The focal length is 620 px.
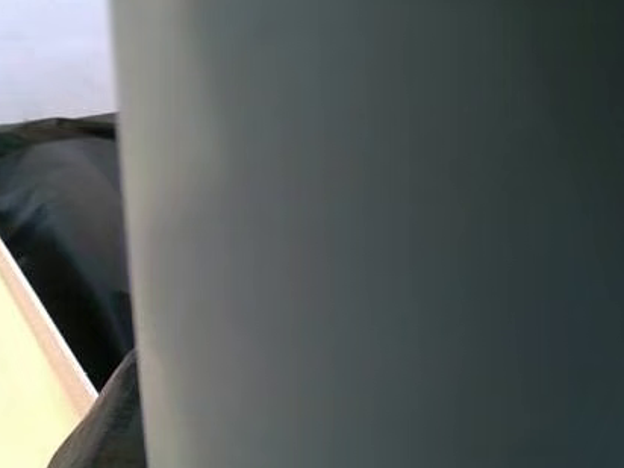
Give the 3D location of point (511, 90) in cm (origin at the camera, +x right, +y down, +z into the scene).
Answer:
(1.7, -1.2, 5.3)

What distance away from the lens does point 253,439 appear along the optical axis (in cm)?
6.1

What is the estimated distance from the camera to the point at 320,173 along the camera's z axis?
62mm

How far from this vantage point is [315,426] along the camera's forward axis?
0.06 m

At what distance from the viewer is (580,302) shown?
5.5 cm

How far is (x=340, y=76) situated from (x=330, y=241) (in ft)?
0.06

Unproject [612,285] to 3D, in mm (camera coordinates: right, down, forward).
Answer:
(26, 4, 54)

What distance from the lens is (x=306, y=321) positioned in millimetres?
61

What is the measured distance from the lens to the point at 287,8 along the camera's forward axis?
68 millimetres

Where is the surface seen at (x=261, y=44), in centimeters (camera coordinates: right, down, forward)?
(-0.6, -2.1, 6.8)

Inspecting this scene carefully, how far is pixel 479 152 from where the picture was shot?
0.180 feet

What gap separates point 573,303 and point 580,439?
1.3cm

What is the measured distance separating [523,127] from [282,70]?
0.089ft

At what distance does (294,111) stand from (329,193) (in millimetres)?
11

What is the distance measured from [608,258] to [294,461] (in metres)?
0.04

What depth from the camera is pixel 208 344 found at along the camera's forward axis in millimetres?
66

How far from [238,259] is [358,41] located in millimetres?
26

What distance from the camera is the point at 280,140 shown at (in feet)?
0.22
